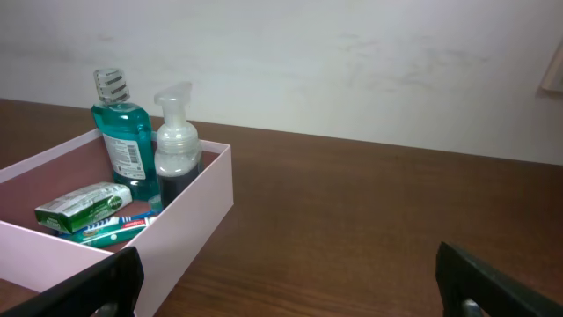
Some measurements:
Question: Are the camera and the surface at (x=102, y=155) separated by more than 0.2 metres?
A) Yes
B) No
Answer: A) Yes

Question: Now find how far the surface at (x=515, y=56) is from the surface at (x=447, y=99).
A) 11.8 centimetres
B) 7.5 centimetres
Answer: A) 11.8 centimetres

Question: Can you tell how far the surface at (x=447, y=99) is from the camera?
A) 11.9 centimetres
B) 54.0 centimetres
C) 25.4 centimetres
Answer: B) 54.0 centimetres

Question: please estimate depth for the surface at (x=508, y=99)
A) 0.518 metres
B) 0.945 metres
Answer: A) 0.518 metres

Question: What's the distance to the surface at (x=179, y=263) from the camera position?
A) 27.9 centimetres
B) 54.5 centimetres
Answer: A) 27.9 centimetres

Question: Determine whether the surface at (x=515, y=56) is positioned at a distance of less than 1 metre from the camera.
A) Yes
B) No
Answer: A) Yes

